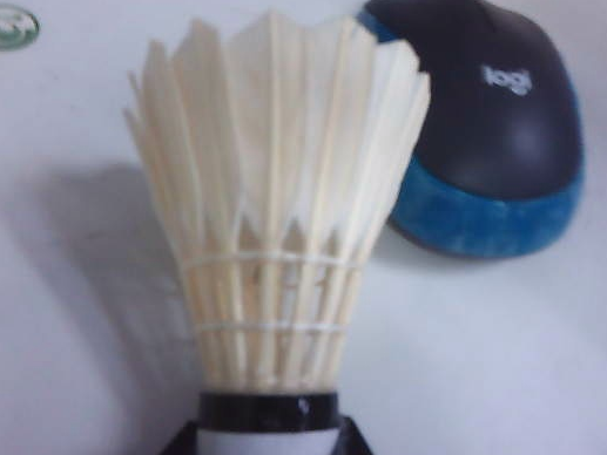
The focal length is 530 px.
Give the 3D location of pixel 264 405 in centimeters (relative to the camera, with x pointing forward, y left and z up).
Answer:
(8.5, 0.6, -2.8)

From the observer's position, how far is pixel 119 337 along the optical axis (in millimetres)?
115

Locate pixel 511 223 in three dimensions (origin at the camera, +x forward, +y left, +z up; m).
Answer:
(0.115, -0.046, 0.001)

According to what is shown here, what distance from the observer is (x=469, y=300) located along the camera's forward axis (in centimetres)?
13.0

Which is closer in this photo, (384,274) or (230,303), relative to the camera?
(230,303)

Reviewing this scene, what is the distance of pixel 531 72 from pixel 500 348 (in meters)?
0.064

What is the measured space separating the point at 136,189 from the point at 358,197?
0.222 feet

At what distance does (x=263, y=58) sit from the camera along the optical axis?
83 millimetres

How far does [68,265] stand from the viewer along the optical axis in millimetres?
122

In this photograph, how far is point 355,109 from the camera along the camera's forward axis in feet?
0.284

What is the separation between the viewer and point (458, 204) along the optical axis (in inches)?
4.54

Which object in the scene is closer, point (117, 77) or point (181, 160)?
point (181, 160)

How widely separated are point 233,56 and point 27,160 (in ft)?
0.252

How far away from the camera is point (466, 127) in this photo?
0.114 m

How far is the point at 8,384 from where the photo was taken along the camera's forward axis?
0.353 ft

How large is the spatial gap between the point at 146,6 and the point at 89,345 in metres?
0.108

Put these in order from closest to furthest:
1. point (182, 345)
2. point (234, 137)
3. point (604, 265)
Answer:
1. point (234, 137)
2. point (182, 345)
3. point (604, 265)

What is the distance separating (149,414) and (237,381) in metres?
0.031

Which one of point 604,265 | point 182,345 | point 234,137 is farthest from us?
point 604,265

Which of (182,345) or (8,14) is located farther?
(8,14)

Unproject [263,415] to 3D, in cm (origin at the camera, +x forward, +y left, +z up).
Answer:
(8.4, 0.6, -3.0)

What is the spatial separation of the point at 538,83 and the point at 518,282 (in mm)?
49

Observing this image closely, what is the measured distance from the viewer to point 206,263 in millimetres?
88
